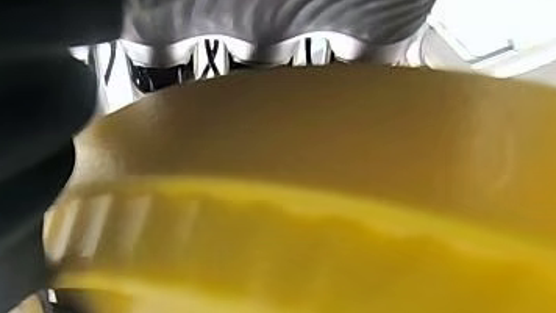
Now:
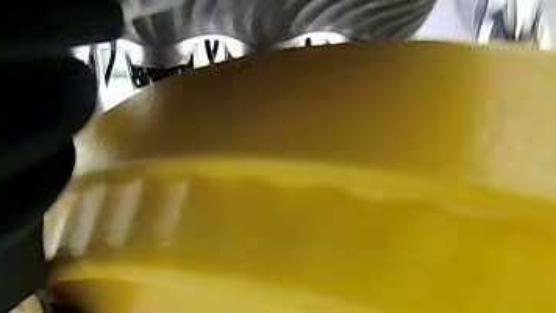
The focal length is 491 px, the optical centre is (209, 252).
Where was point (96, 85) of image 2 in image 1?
on the gripper
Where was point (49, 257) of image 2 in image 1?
on the gripper
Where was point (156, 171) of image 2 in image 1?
moved
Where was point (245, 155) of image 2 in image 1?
moved
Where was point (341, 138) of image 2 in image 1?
moved
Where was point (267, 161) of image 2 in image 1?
moved
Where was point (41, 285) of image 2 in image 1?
on the gripper
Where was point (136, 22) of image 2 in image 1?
on the gripper
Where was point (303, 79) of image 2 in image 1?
on the gripper
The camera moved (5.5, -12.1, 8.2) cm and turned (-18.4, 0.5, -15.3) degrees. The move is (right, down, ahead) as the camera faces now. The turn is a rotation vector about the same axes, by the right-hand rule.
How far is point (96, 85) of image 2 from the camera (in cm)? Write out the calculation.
Same point in image 1: it moves with the camera, so can't triangulate
Estimated depth ≈ 6.5 cm
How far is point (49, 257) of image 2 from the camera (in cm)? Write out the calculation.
Same point in image 1: it moves with the camera, so can't triangulate
Estimated depth ≈ 8.5 cm
